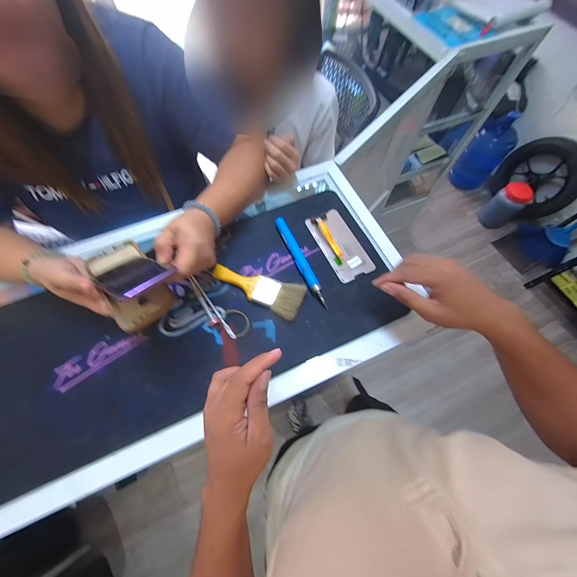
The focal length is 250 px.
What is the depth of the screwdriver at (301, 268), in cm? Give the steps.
Opposite edges: (276, 218), (326, 308)
Physical size across the line of sight: about 18.6 cm
Size in the image = sqrt((326 - 276)^2 + (308 - 218)^2) = 103 px
Depth = focal length * physical size / size in the image = 250 * 18.6 / 103 = 45.1 cm
